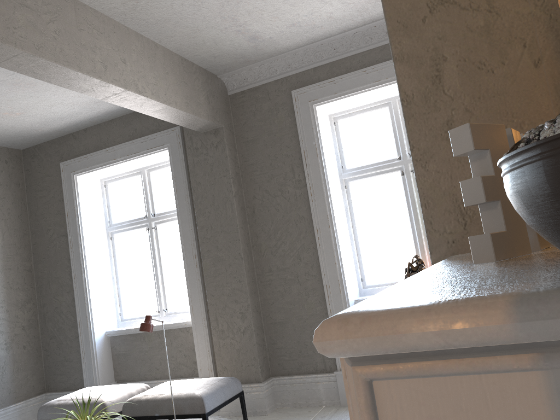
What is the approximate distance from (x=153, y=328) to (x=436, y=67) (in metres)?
5.19

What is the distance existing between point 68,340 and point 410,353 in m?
6.31

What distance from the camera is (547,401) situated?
220 millimetres

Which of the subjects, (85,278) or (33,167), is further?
(33,167)

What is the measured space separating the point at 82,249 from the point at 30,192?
1.15 metres

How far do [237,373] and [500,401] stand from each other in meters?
4.67

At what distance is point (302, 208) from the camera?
4.63 meters

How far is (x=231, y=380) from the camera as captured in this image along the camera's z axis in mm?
4133

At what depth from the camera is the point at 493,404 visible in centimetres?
23

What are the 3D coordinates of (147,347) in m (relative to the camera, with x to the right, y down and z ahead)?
(-1.75, 1.57, 5.53)

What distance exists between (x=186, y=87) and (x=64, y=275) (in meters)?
2.99

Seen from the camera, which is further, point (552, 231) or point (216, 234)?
point (216, 234)

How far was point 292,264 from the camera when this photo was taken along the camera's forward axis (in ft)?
15.3

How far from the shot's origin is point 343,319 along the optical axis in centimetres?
24

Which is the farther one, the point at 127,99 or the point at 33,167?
the point at 33,167

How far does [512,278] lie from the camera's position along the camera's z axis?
11.3 inches

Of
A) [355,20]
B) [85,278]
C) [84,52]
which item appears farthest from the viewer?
[85,278]

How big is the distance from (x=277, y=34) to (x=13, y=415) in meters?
4.98

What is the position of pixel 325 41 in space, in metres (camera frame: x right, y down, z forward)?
(0.22, -1.55, 4.45)

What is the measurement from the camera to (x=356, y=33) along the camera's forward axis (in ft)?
14.4

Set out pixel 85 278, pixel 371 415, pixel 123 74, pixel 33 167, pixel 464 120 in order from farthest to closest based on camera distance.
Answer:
1. pixel 33 167
2. pixel 85 278
3. pixel 123 74
4. pixel 464 120
5. pixel 371 415

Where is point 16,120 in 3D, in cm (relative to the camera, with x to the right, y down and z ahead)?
(-303, -95, 516)

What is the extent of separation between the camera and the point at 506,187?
345mm
